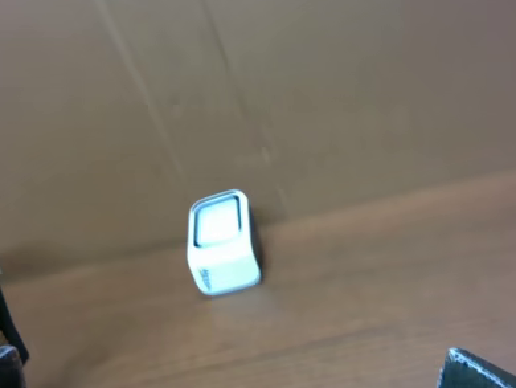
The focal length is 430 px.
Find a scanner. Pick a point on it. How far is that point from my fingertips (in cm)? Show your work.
Where the fingertips would meet: pixel (228, 372), depth ~ 9.5 cm
Scanner: pixel (222, 246), depth ~ 56.2 cm
Forward = object depth - fingertip depth = 56.2 - 9.5 = 46.7 cm
Right of the fingertips ~ -0.8 cm
Down from the fingertips ~ 0.8 cm
Distance = sqrt(forward**2 + right**2 + down**2) = sqrt(46.7**2 + (-0.8)**2 + 0.8**2) = 46.7 cm
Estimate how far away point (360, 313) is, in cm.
45.3
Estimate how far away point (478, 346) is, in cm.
36.6
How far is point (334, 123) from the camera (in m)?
0.60
